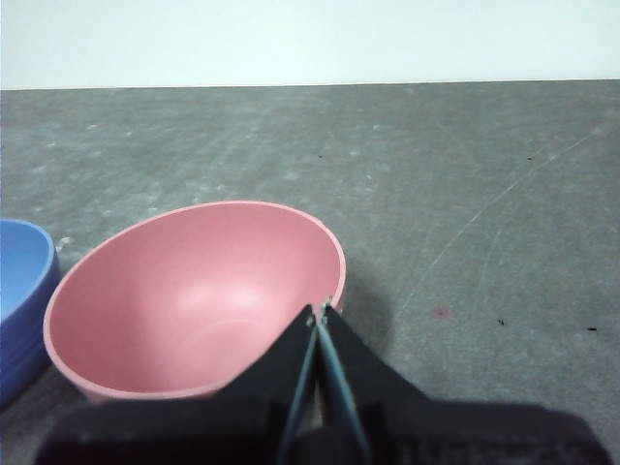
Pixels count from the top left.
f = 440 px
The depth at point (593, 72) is 67cm.
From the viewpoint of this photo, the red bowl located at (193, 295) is 29cm away.
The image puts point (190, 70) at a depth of 78cm.
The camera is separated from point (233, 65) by 76cm.
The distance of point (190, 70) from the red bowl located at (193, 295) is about 61cm.
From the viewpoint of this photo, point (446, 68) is 70cm away.
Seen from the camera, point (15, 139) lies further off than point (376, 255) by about 28cm.
